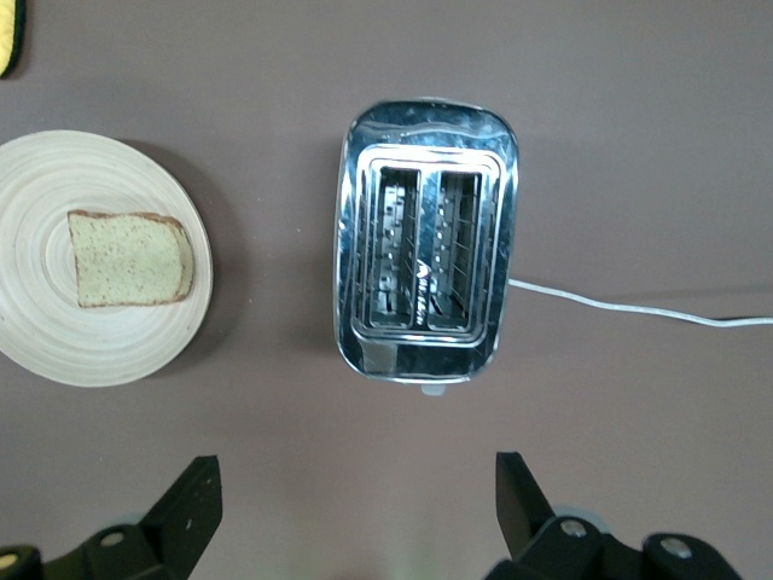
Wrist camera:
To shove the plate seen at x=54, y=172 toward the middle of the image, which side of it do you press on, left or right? Left.
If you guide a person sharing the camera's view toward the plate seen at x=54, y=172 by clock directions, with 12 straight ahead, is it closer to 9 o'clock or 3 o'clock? 9 o'clock.
